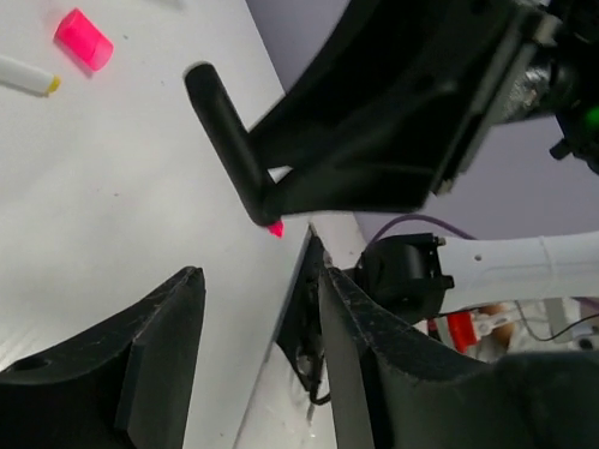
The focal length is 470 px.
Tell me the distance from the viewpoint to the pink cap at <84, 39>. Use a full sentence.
The pink cap at <84, 39> is at a depth of 11in.
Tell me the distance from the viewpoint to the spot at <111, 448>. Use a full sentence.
The spot at <111, 448> is at a depth of 3in.
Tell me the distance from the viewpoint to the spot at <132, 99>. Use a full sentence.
The spot at <132, 99> is at a depth of 13in.
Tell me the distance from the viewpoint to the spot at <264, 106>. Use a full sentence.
The spot at <264, 106> is at a depth of 23in.
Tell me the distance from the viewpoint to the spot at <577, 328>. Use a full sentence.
The spot at <577, 328> is at a depth of 34in.
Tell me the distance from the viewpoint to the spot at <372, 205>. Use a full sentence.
The spot at <372, 205> is at a depth of 9in.
